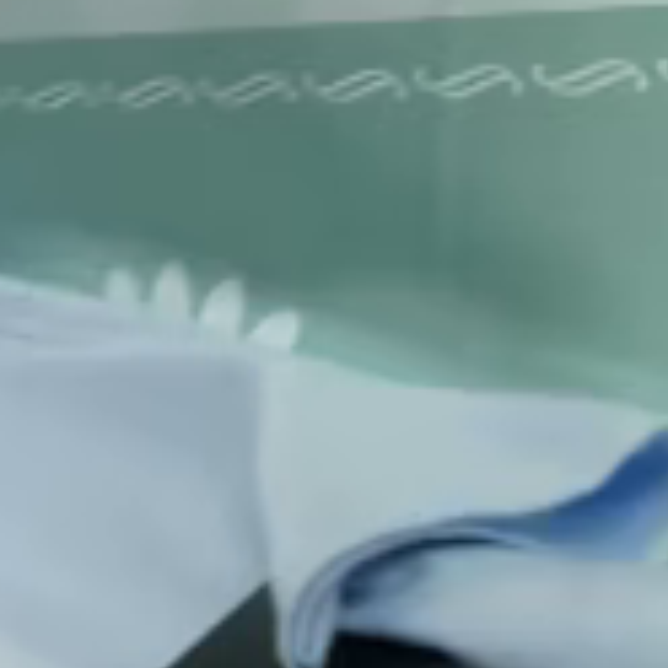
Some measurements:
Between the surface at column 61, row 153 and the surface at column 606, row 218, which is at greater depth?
The surface at column 61, row 153
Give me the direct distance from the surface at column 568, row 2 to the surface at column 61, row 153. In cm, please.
Roughly 17.1 cm
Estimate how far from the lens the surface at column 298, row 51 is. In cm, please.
Roughly 38.3 cm
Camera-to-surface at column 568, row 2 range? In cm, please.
Roughly 35.6 cm
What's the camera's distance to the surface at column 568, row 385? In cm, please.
Roughly 35.4 cm
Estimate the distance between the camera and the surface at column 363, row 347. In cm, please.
Roughly 37.5 cm
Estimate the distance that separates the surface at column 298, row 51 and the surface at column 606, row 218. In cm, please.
Roughly 10.8 cm
